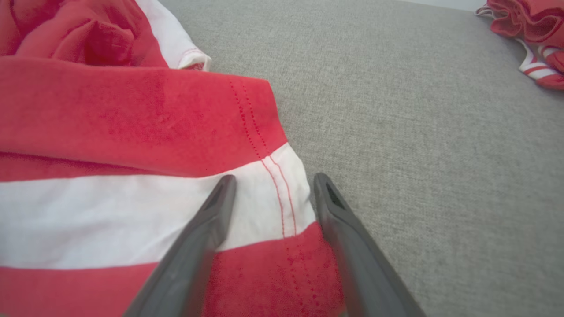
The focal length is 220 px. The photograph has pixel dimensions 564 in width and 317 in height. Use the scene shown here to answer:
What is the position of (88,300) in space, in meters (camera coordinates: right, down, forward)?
(-0.069, 0.045, 0.074)

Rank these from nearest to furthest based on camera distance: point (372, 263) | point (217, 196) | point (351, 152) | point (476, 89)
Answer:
point (372, 263)
point (217, 196)
point (351, 152)
point (476, 89)

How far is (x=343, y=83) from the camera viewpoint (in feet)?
0.461

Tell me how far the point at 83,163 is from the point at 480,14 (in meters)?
0.375

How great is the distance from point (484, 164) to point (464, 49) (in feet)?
0.403

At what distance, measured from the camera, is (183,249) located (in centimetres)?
6.9

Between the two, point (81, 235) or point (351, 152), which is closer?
point (81, 235)

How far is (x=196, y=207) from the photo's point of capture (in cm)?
9.5

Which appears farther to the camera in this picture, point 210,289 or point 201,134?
point 201,134

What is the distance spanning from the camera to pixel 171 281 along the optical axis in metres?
0.060

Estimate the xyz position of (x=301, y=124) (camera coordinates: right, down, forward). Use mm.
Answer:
(11, -29, 122)

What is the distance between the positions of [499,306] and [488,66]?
168 mm

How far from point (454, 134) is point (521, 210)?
47 millimetres

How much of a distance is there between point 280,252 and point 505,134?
14.0 centimetres

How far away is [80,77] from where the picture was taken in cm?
9.4

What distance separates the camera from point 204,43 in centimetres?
17.0

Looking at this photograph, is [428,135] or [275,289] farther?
[428,135]

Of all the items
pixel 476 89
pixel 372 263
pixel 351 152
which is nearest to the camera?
pixel 372 263

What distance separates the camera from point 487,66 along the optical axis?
0.154 metres

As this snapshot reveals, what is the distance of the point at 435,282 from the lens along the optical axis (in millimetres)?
80

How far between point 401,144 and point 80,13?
0.199 metres

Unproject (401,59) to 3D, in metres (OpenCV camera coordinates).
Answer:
(0.087, -0.085, 0.157)

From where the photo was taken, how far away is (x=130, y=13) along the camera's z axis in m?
0.159
